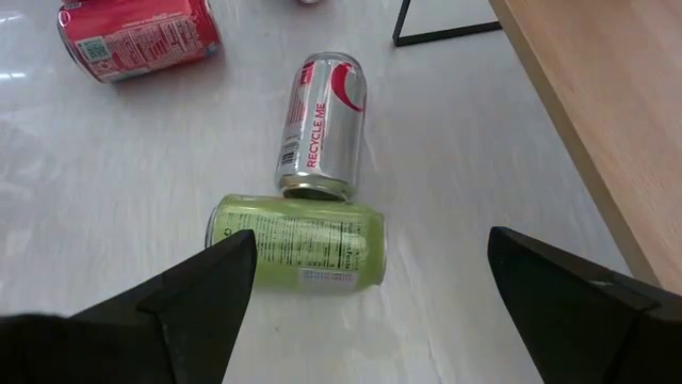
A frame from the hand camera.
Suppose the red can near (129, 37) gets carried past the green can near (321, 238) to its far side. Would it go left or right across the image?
right

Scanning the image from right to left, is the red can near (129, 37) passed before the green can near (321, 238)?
no

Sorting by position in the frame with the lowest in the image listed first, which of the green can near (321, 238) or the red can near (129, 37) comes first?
the green can

